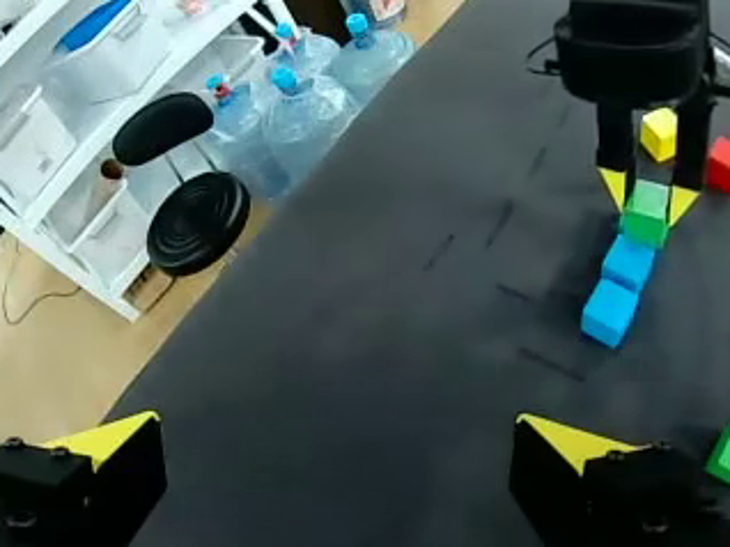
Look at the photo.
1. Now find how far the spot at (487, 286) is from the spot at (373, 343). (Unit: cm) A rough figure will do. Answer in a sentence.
The distance is about 10 centimetres.
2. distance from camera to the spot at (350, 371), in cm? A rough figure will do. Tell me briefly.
37 centimetres from the camera.
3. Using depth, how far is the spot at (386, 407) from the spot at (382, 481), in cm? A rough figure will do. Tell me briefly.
5 centimetres or so.
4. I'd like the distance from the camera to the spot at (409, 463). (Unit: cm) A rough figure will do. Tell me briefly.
About 31 centimetres from the camera.
